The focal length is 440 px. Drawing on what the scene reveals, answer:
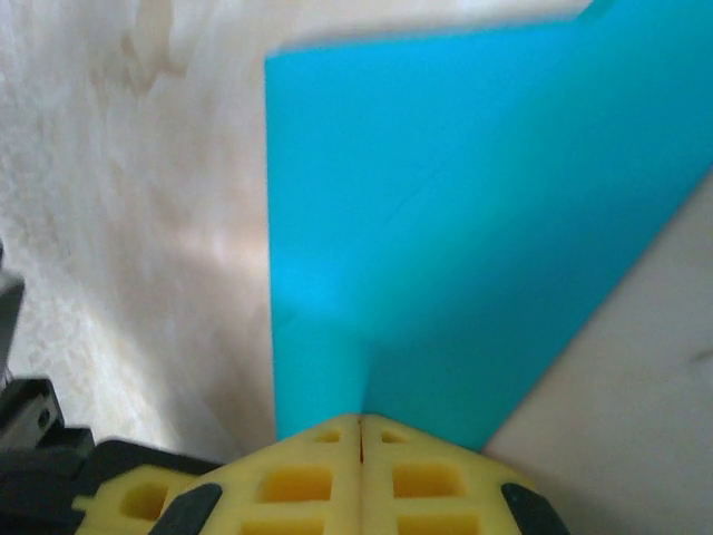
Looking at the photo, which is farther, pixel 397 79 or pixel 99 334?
pixel 99 334

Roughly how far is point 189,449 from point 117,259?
3.39 inches

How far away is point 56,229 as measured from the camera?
0.25 meters

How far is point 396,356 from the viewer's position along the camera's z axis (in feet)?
0.27

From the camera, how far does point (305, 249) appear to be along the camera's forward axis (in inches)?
3.79

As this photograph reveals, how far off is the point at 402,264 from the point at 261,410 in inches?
2.86

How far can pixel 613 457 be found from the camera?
0.06m

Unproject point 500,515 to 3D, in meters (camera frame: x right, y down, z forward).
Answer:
(0.019, 0.032, 0.057)

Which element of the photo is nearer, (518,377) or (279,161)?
(518,377)

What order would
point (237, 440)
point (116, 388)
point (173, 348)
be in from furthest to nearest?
point (116, 388) → point (173, 348) → point (237, 440)

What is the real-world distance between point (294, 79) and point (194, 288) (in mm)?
79

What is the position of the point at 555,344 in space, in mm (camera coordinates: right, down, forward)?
(28, 10, 63)

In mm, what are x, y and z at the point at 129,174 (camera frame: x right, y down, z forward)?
(-84, -36, 161)

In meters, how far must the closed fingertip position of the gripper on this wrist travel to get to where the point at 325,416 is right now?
0.01

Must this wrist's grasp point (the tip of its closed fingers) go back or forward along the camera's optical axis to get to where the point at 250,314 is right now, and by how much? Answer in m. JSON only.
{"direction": "forward", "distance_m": 0.027}

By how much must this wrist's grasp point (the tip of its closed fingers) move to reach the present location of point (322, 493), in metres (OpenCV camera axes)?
(-0.006, 0.001, -0.022)

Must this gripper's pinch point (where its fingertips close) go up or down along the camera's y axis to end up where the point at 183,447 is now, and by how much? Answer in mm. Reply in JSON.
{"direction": "down", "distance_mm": 35}

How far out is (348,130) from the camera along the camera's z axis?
81mm

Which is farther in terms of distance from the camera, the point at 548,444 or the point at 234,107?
the point at 234,107

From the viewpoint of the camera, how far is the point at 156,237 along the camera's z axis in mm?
155

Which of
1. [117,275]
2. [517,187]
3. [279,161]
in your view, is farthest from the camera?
[117,275]

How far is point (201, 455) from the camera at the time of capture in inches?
6.45

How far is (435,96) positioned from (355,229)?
1.10 inches

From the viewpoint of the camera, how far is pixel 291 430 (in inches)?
4.49

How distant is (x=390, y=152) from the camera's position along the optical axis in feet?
0.25

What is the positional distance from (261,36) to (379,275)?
0.06m

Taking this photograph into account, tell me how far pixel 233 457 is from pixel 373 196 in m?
0.11
